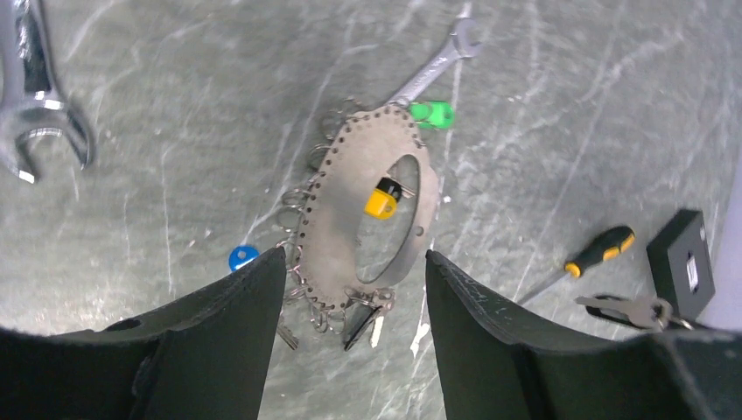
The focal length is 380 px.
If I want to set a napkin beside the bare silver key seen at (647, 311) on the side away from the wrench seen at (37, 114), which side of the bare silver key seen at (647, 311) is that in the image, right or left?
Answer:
right
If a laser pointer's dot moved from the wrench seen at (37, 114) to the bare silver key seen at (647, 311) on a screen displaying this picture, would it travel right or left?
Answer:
right
